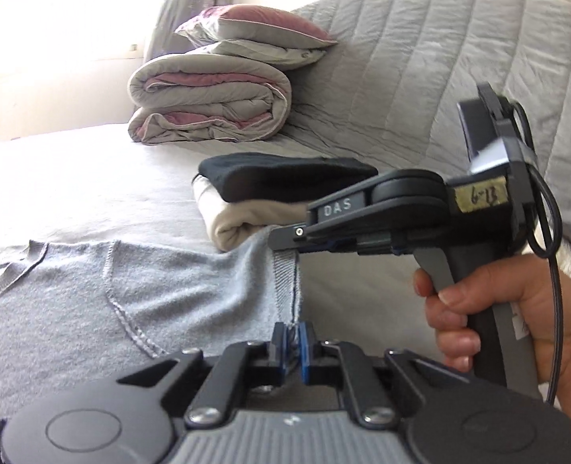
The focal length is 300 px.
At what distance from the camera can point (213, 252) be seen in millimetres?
290

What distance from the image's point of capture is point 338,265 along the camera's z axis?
0.300 meters

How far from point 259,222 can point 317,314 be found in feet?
0.368

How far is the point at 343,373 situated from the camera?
7.7 centimetres

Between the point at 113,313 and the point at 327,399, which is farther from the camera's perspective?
the point at 113,313

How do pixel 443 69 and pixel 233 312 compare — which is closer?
pixel 233 312

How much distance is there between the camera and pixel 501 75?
43.0 centimetres

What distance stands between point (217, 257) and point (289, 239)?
0.291 feet

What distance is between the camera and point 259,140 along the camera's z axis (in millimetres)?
857

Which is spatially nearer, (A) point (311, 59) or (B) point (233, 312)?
(B) point (233, 312)

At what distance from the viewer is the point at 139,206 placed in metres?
0.358

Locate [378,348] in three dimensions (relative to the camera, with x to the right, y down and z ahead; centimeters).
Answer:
(6.9, 8.5, 20.0)

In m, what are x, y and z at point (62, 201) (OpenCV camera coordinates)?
(-0.329, -0.053, 0.348)

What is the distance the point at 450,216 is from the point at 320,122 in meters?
0.804

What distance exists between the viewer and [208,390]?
6.7cm

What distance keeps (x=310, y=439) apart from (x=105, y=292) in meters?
0.210

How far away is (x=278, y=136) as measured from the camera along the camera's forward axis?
932mm
